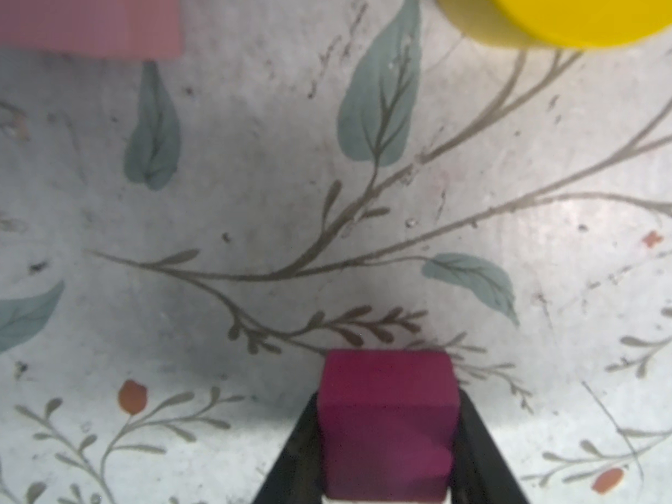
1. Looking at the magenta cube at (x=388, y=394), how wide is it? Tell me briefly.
The magenta cube at (x=388, y=394): about 2.9 cm.
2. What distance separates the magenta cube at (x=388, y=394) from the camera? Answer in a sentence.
I'd say 8.0 cm.
